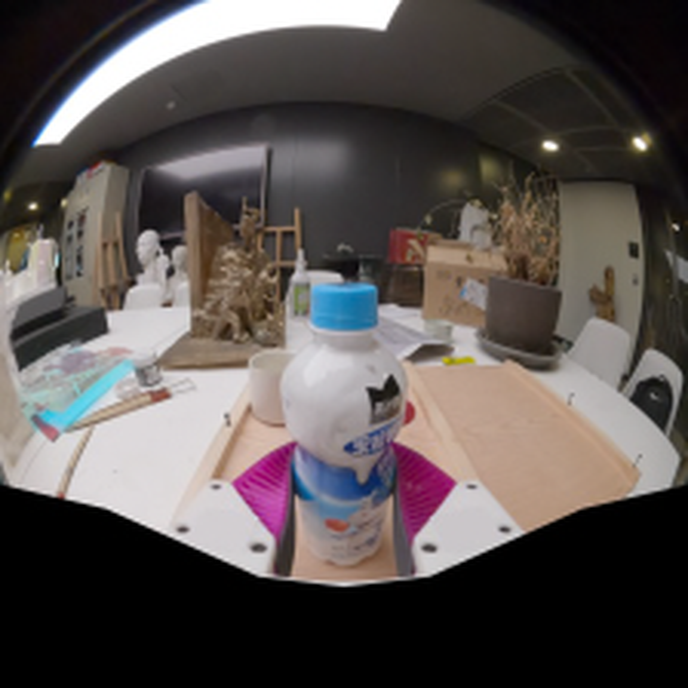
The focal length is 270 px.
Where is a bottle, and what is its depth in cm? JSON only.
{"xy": [345, 394], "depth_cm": 9.5}
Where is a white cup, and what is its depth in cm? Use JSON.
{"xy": [271, 397], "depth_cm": 32.9}
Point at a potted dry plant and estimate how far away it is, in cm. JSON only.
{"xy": [520, 314], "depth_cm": 54.3}
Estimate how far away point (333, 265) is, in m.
2.475
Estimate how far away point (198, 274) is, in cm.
56.4
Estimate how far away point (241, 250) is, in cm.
67.9
